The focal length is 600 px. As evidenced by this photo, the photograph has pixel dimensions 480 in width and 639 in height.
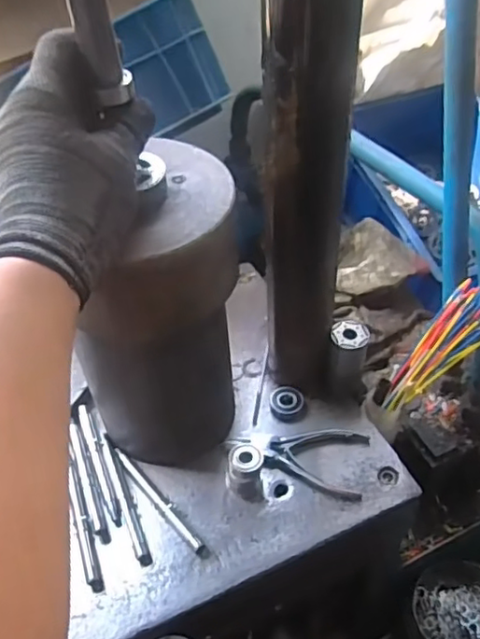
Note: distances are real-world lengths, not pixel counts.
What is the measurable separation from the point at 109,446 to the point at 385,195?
64.0 cm

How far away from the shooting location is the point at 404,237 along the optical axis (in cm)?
97.9

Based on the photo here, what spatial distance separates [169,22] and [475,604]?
75.7 cm

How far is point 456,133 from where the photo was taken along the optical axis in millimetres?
551

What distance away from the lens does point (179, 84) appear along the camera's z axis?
0.705 meters

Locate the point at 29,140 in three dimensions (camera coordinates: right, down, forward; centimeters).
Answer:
(-10.9, -9.1, 34.3)

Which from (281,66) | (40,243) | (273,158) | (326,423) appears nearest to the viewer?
(40,243)

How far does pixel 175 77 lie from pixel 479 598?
0.713 metres

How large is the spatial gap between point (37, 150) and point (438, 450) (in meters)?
0.519

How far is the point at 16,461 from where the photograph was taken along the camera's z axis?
0.239 metres

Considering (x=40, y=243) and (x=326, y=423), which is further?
(x=326, y=423)

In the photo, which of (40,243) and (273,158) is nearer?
(40,243)

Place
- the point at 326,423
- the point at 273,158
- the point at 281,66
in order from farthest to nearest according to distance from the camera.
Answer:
the point at 326,423
the point at 273,158
the point at 281,66

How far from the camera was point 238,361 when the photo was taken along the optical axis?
0.658m

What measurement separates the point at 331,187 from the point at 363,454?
0.253 metres

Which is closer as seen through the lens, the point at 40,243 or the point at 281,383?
the point at 40,243

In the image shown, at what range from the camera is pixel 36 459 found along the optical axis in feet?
0.828

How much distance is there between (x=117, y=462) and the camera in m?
0.557

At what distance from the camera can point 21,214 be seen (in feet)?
1.086

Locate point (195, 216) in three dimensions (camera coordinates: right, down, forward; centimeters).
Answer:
(-2.7, -6.4, 41.2)

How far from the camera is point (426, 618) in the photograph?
2.213 ft

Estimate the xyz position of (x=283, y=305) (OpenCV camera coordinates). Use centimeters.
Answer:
(4.3, -0.9, 56.4)

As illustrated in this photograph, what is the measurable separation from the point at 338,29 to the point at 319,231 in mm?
148
